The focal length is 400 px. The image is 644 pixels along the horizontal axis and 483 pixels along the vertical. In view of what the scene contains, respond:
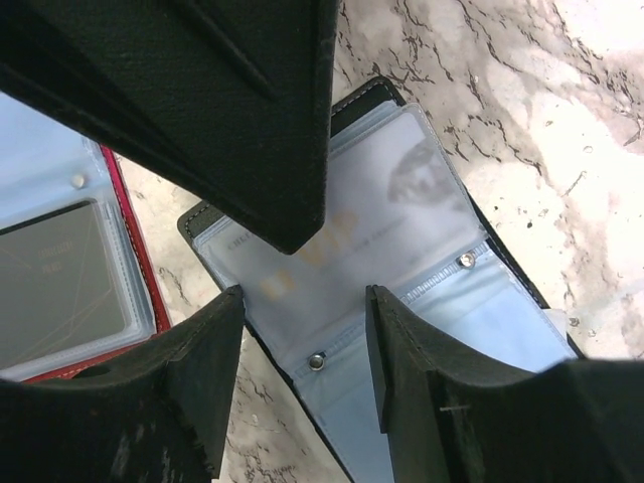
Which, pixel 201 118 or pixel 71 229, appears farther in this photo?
pixel 71 229

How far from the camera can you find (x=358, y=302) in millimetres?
152

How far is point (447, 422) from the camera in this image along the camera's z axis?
0.06 m

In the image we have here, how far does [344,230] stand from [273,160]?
0.247 feet

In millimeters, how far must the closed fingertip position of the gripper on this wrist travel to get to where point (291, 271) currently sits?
12

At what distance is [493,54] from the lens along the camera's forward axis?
15.8cm

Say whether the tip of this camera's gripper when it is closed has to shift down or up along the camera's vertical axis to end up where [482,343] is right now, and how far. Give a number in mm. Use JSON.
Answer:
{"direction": "down", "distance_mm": 18}

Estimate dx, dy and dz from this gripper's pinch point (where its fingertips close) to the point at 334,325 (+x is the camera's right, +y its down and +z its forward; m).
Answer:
(0.009, 0.012, 0.004)

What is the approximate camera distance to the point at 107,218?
0.16 meters

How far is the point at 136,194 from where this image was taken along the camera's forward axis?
6.55 inches

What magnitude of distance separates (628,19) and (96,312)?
0.24 m

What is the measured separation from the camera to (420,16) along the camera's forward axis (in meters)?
0.16

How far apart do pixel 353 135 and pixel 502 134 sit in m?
0.06

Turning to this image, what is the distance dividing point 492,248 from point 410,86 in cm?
7.3

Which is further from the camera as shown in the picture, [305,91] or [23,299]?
[23,299]

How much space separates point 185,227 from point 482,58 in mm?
140

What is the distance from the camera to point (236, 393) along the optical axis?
16.5 cm

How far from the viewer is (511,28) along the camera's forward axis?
0.518 feet

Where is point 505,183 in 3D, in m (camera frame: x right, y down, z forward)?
(0.073, -0.025, 0.159)

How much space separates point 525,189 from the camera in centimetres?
15.8

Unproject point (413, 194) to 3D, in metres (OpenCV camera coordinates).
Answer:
(0.033, -0.019, 0.149)

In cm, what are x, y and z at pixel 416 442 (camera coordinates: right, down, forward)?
(2.0, 4.4, 8.8)

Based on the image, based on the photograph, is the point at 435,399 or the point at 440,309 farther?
the point at 440,309

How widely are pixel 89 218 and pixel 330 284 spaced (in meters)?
0.10

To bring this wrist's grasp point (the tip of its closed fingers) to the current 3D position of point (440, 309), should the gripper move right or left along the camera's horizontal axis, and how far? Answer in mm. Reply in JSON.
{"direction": "right", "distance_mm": 50}
